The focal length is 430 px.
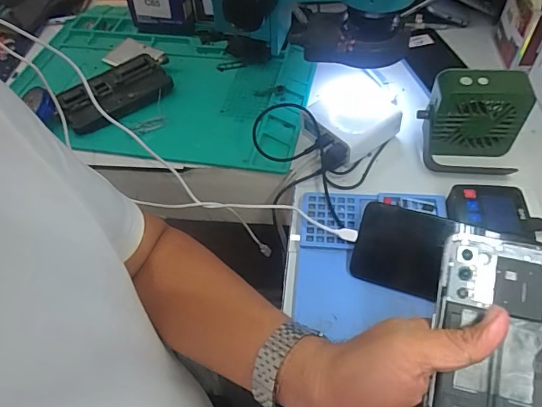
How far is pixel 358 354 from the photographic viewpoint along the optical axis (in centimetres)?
26.4

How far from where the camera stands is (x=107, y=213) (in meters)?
0.318

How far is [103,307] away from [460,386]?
0.766 feet

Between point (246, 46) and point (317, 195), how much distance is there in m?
0.340

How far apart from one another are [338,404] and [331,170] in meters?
0.288

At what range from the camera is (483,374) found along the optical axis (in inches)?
10.07

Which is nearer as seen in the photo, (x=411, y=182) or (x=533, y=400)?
(x=533, y=400)

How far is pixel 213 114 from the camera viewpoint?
22.88 inches

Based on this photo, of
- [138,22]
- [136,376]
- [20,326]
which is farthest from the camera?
[138,22]

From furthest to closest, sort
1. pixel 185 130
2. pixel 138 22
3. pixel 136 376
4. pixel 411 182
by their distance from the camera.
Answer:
pixel 138 22 → pixel 185 130 → pixel 411 182 → pixel 136 376

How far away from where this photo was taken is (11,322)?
0.739 ft

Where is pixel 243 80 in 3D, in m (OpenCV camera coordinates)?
(-0.039, -0.178, 0.620)

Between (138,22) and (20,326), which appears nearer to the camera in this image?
(20,326)

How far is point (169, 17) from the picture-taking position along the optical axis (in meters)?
0.678

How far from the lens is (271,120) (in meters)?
0.565

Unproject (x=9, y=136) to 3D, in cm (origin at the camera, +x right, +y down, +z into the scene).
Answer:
(-15.2, -3.9, 25.0)

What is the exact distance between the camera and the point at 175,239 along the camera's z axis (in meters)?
0.411

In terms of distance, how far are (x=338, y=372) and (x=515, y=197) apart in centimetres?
27.9

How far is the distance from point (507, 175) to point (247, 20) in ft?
1.070

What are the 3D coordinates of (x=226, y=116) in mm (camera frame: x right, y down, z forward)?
(-60, -118, 579)

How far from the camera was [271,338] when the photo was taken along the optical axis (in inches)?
12.40

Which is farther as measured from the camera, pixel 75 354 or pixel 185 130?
pixel 185 130

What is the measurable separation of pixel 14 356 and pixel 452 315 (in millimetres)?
251
